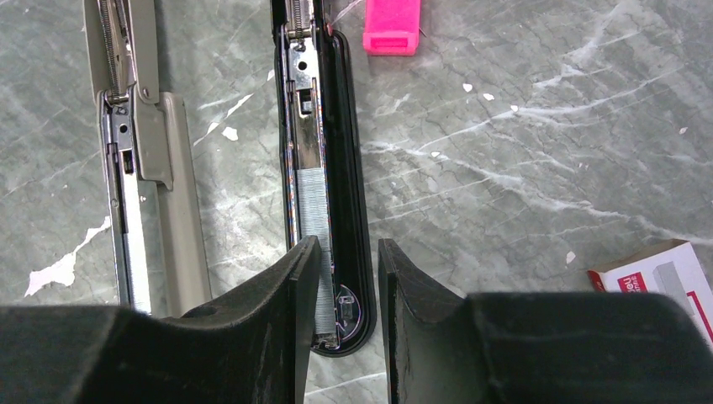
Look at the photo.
How far does the white-and-red box at <662, 269> sit from the gripper fingertips?
Around 13.3 cm, I'd say.
